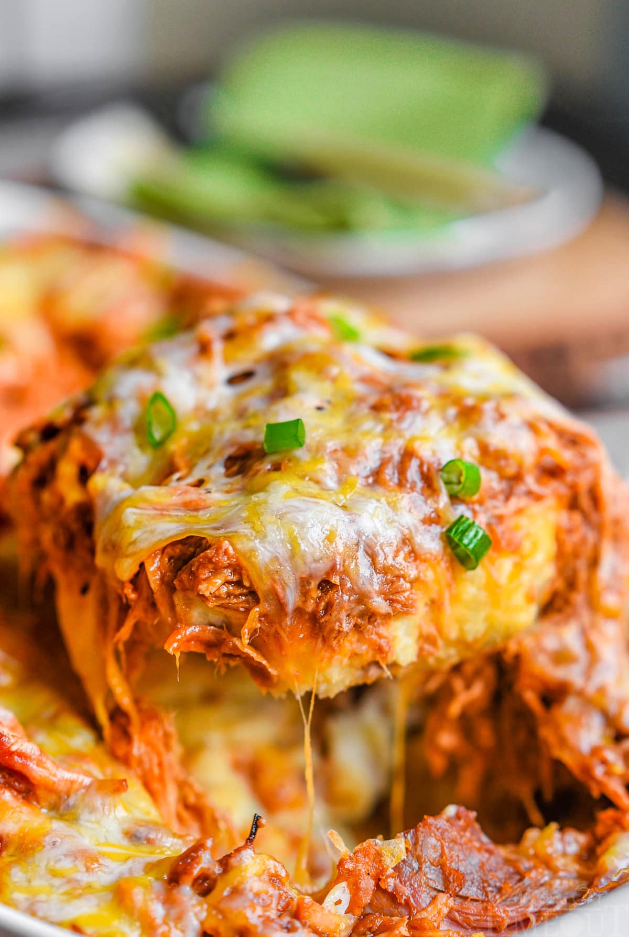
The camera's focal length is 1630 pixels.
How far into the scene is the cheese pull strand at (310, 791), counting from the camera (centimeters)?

24.3 cm, roughly.

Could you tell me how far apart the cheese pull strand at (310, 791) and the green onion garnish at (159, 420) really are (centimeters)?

Roughly 6.4 cm in a straight line.

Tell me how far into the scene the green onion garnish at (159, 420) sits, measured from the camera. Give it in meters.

Around 0.262 m.

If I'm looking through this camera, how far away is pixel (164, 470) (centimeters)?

Looks like 25.5 cm.

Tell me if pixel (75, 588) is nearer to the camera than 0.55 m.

yes

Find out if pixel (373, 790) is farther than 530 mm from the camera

no

